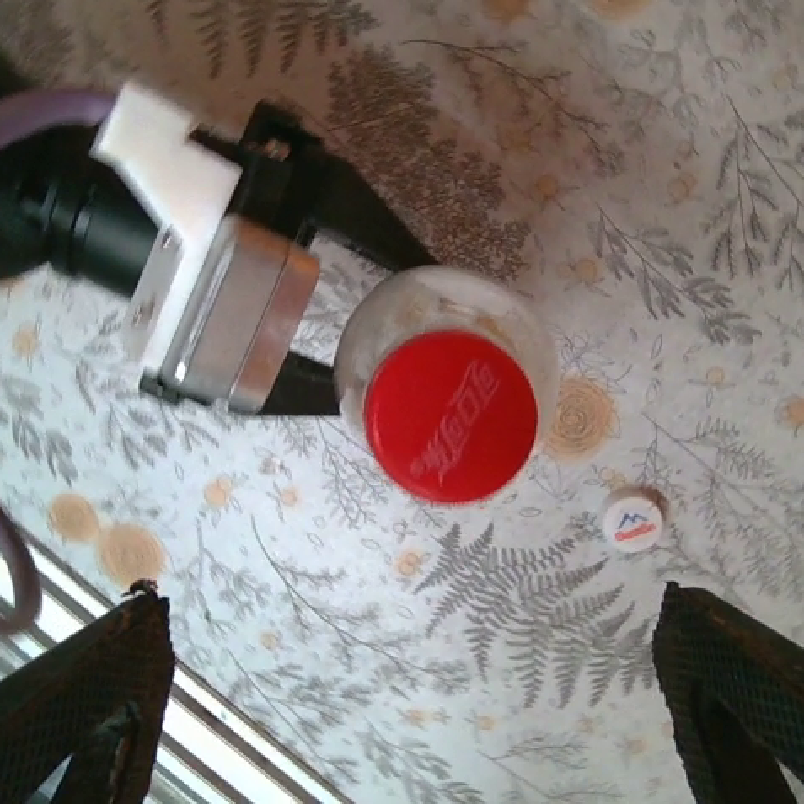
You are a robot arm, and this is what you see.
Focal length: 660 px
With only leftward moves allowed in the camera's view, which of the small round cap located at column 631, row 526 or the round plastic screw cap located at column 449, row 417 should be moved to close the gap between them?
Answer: the small round cap
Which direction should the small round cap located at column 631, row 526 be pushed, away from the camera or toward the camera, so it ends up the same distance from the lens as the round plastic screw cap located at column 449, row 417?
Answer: toward the camera
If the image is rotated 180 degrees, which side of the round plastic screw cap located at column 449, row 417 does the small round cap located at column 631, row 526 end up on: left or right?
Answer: left
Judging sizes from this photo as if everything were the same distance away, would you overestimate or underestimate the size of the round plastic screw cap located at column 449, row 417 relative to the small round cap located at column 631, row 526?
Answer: overestimate
